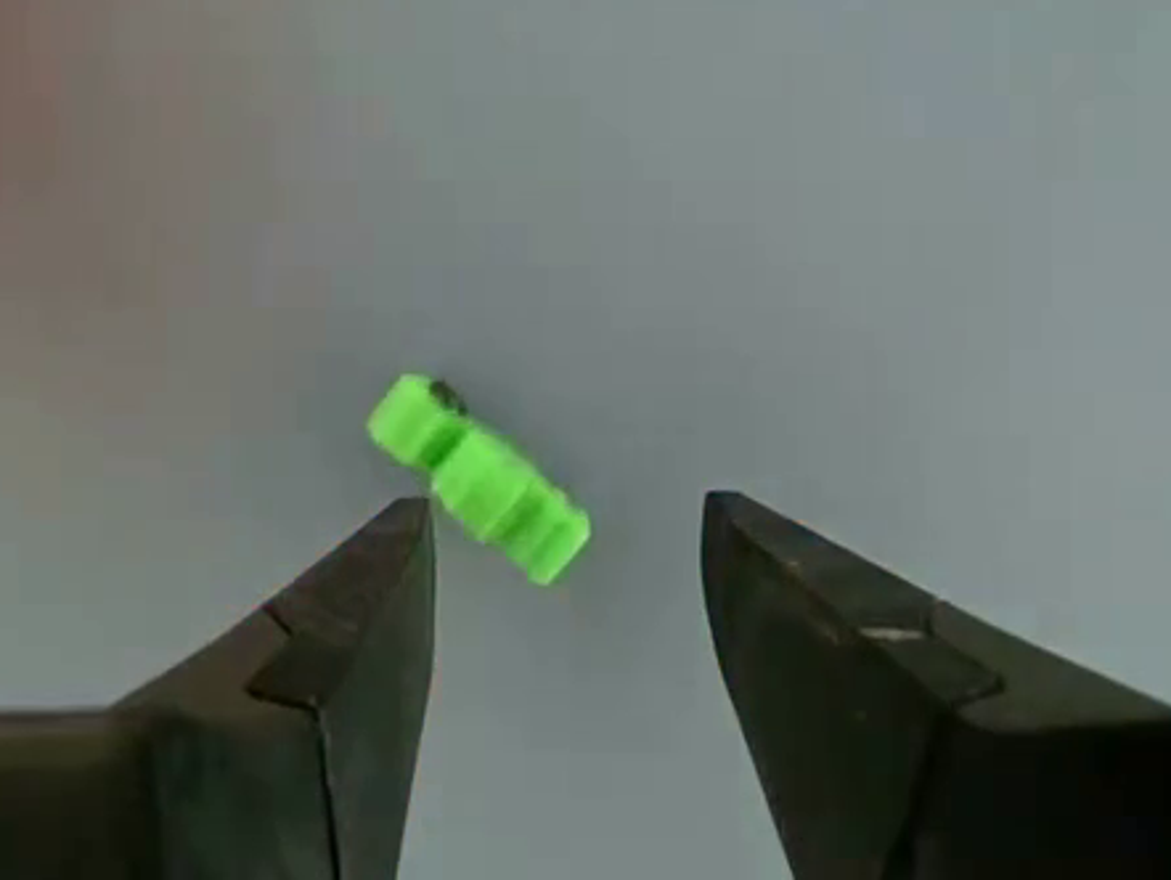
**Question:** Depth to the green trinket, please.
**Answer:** I'd say 118 mm.

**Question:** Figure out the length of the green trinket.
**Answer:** Somewhere around 35 mm.

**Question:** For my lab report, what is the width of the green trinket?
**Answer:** Around 13 mm, I'd say.

